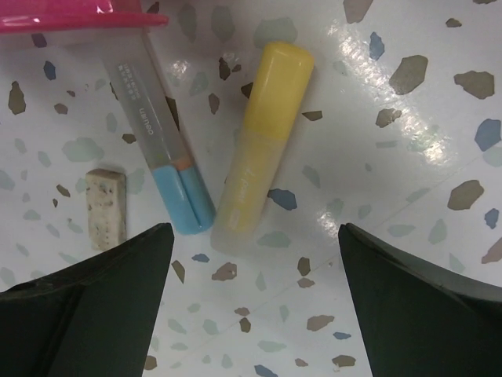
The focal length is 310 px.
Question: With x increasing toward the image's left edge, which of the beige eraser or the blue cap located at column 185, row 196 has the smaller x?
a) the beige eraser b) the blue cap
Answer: b

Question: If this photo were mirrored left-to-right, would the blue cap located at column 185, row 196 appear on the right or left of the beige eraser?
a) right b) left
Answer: b

